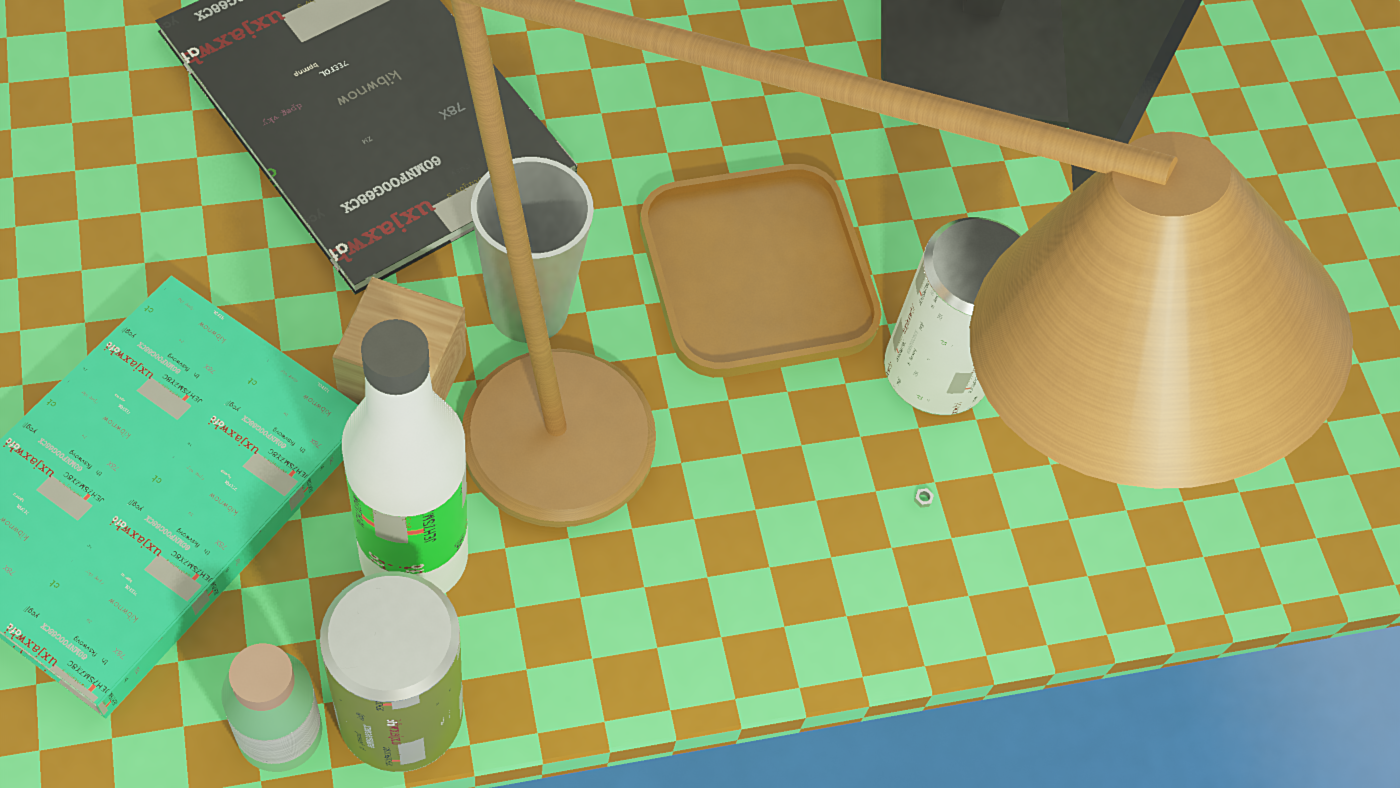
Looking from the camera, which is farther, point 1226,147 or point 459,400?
point 1226,147

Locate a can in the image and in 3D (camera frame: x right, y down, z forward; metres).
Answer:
(394, 670), at (-0.144, 0.130, 0.851)

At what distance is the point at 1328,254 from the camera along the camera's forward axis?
1.18 metres

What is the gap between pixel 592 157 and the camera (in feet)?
3.78

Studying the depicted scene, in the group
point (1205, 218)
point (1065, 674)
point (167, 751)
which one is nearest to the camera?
point (1205, 218)

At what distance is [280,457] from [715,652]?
0.871ft

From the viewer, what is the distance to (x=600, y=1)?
1213 mm

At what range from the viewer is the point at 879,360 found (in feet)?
3.62

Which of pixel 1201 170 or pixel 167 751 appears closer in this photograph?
pixel 1201 170

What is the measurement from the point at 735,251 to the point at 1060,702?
0.74 meters

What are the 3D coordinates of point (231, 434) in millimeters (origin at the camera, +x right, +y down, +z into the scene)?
(-262, 23, 1010)

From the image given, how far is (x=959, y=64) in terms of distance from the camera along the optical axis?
120.6cm

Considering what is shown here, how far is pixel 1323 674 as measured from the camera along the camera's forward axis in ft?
5.65

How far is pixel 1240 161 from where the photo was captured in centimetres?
120.4

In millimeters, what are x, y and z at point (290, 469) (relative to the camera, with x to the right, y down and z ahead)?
(-228, 42, 1003)

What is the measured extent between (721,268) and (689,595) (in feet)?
0.71

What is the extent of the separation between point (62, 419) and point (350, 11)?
33.8cm

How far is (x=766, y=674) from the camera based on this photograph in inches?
39.29
